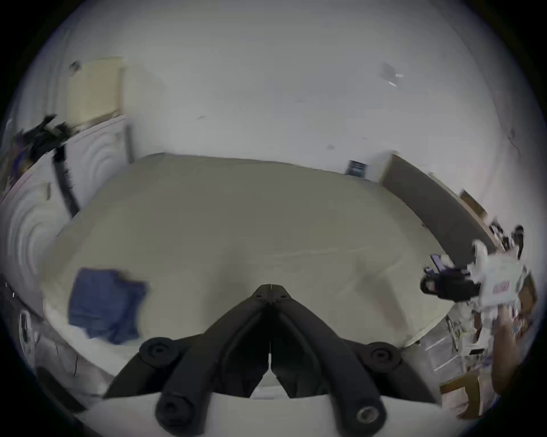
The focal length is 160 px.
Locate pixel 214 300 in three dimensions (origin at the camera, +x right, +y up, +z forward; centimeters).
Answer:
(-13.5, -18.7, 32.3)

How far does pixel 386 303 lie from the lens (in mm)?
381

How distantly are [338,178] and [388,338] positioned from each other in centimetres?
108.6

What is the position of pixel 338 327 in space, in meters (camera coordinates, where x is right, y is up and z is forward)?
(0.156, -0.263, 0.318)

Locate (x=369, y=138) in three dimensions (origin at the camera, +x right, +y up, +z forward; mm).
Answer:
(785, 662, 1066)

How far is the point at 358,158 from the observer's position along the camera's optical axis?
3.832 feet

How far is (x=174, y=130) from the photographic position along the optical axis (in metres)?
0.883

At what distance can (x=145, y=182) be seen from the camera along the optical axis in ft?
2.042

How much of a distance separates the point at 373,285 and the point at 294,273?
27.1cm

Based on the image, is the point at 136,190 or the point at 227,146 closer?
the point at 136,190

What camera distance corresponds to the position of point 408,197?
882 millimetres

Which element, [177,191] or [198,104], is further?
[198,104]

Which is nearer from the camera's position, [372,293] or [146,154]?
[372,293]

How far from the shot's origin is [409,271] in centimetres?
50.6

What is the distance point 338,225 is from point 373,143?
0.969 meters

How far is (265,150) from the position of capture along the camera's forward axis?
1073 millimetres

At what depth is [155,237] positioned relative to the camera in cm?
41.0

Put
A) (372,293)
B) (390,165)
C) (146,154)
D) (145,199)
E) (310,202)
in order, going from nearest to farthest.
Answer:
(372,293)
(145,199)
(310,202)
(146,154)
(390,165)

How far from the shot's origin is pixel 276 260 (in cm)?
45.0

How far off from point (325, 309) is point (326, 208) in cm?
49.9

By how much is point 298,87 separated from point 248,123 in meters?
0.421

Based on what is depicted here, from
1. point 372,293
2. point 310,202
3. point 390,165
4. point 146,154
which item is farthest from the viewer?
point 390,165

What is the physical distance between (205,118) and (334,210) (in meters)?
0.988
